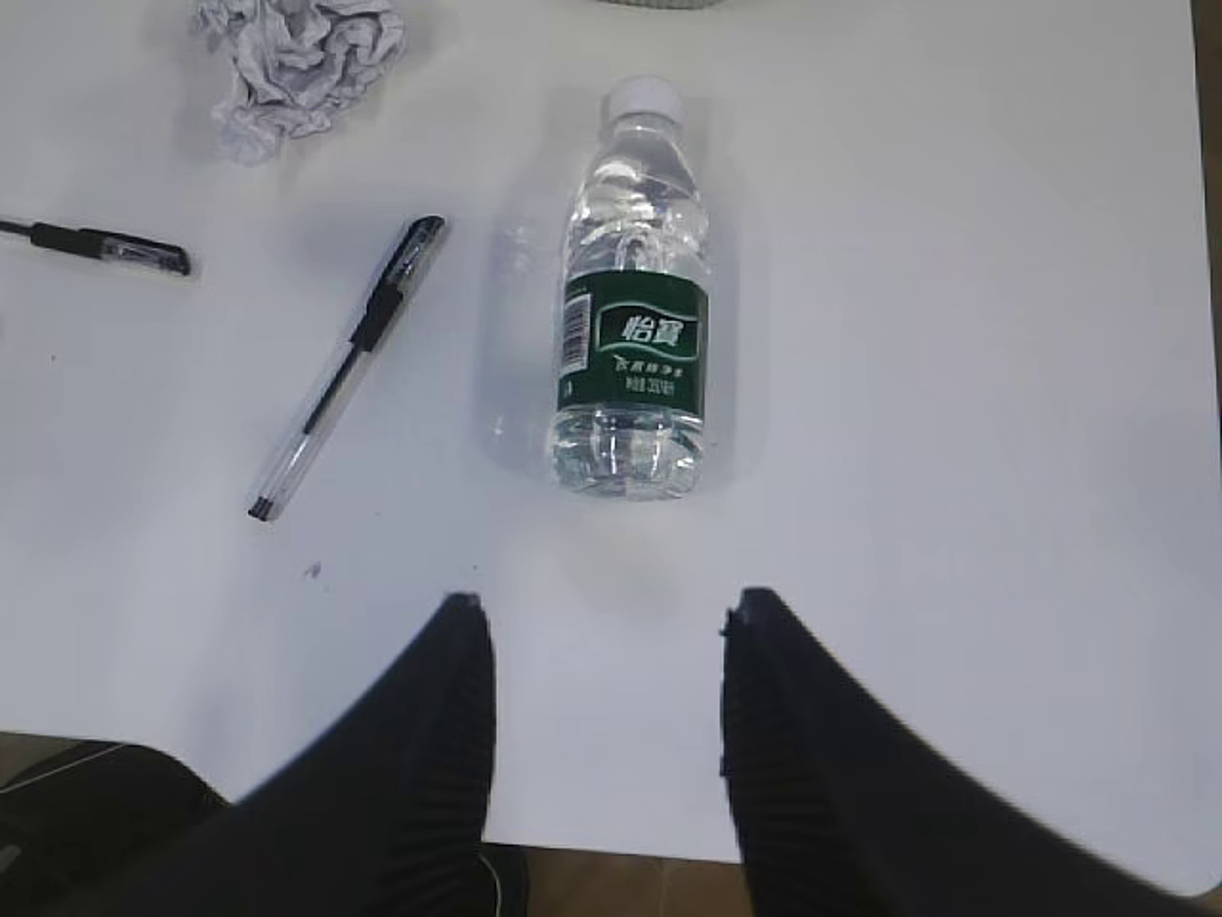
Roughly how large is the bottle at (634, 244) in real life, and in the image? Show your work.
Real size ≈ 17.8 cm
Edge pixels: (623, 495), (643, 77)
Size in the image = √((643 − 623)² + (495 − 77)²) = 418 px
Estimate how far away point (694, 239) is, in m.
0.38
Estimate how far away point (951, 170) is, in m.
0.45
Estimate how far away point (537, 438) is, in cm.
40.6
